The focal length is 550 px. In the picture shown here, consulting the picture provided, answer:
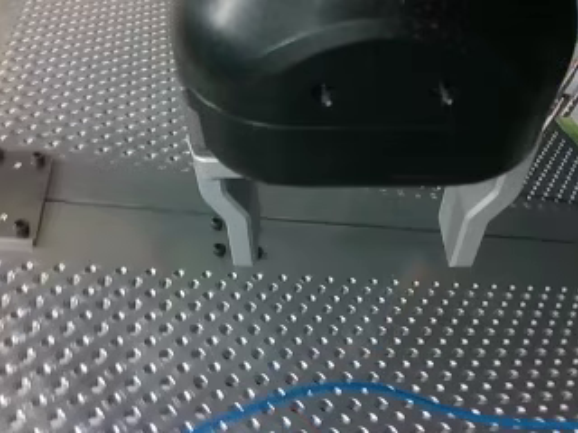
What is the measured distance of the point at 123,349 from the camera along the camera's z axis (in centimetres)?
34.8

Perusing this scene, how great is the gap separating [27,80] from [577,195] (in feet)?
2.035

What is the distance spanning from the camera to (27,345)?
334 mm

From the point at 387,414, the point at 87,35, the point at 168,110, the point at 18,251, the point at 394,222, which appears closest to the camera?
the point at 387,414

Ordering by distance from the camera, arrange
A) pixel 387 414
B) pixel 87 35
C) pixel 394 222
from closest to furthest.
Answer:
pixel 387 414, pixel 394 222, pixel 87 35

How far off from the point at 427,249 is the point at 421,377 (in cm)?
14.3

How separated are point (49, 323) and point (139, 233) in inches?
3.96

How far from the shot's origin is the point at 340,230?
49.3cm

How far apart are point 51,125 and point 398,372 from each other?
1.185ft

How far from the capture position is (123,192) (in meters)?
0.456

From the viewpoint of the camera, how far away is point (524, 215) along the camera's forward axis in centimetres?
59.4

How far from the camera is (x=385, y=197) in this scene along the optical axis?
55.1cm

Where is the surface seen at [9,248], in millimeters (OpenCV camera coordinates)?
(-191, 22, 385)

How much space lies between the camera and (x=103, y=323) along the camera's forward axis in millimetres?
359

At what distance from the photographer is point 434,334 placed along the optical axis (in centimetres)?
42.5

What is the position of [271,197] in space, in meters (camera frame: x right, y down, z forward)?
(-0.016, -0.017, 0.502)

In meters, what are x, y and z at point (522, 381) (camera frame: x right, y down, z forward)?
(0.180, 0.127, 0.413)

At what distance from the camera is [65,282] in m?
0.375

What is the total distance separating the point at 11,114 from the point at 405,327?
38.2cm

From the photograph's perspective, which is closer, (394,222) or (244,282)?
(244,282)

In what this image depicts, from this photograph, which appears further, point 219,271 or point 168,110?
point 168,110

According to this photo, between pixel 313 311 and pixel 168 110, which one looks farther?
pixel 168 110

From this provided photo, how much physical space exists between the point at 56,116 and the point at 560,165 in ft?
1.969
